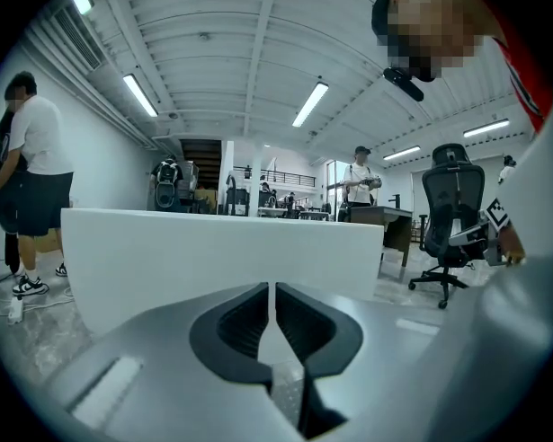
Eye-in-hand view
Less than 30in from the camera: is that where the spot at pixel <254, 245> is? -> Yes
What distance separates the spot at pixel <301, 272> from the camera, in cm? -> 41.2cm, roughly.
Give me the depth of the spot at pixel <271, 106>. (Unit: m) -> Maybe 2.408m.
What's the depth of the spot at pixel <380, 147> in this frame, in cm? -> Somewhere near 329.8cm.
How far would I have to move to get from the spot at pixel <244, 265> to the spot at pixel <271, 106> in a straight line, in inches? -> Estimated: 130.0in.
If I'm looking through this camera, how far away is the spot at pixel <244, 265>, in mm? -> The depth is 370mm.
